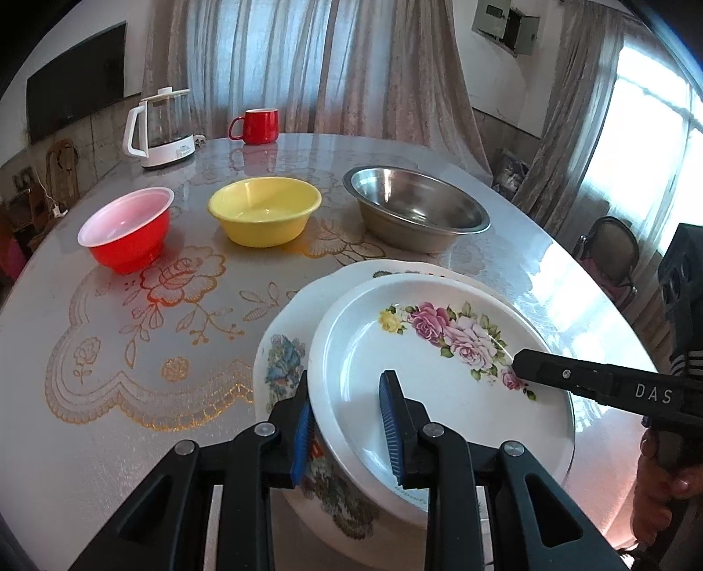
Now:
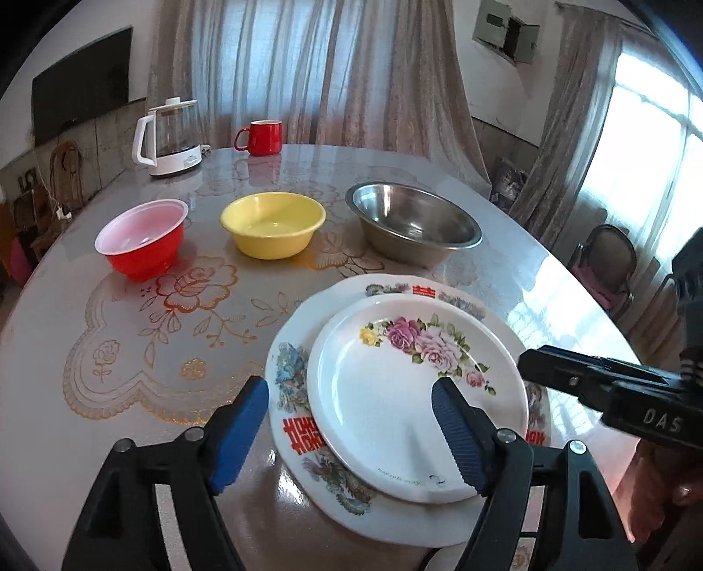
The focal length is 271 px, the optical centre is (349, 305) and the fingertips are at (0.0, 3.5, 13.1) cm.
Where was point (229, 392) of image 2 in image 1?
[213, 395]
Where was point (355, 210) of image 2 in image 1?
[353, 194]
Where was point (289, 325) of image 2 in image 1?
[277, 318]
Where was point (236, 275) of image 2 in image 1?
[224, 265]
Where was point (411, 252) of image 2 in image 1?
[414, 238]
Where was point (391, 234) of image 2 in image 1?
[393, 218]
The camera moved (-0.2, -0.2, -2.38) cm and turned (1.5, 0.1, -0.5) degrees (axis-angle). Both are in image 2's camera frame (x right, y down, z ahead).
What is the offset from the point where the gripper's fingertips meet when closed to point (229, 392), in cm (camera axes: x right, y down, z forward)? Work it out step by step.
Match in image 1: (213, 395)
Lens distortion: too large to triangulate
Depth by eye ≈ 16.9 cm
Right of the camera ≈ -8.4 cm
Down from the camera ≈ 6.1 cm
Offset = (right, down, depth) - fingertips = (-8.4, 6.1, 16.9) - (0.0, 3.5, 13.1) = (-8.4, 2.6, 3.8) cm
Between the fingers? no
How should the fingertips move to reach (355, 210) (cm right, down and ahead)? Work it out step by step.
Match in image 1: (353, 194)
Lens distortion: small
Without the rotation = (353, 194) rotated by (-1.5, -0.1, 0.5) degrees = (353, 202)
Parallax in y = 202 - 210 = -8 px, too small to triangulate
Depth by eye ≈ 27.2 cm
Right of the camera ≈ 0.6 cm
Down from the camera ≈ -10.0 cm
Offset = (right, down, depth) - fingertips = (0.6, -10.0, 27.2) - (0.0, 3.5, 13.1) = (0.6, -13.5, 14.1) cm
Between the fingers? no
